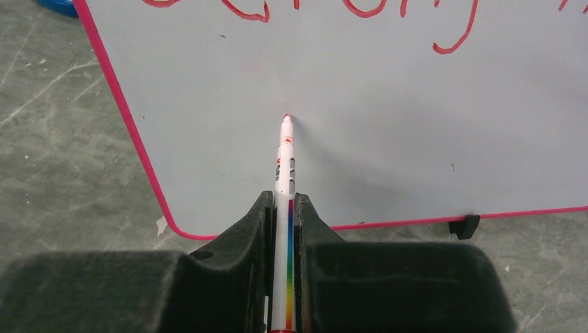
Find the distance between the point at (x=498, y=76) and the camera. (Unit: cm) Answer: 19.2 centimetres.
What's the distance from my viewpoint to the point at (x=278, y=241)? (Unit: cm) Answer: 11.8 centimetres.
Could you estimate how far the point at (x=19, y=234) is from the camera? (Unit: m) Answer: 0.276 metres.
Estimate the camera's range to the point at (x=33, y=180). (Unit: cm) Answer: 28.6 centimetres.
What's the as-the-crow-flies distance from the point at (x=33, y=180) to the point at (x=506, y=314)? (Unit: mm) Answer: 377 millimetres.
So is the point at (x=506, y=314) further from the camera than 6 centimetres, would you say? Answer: No.
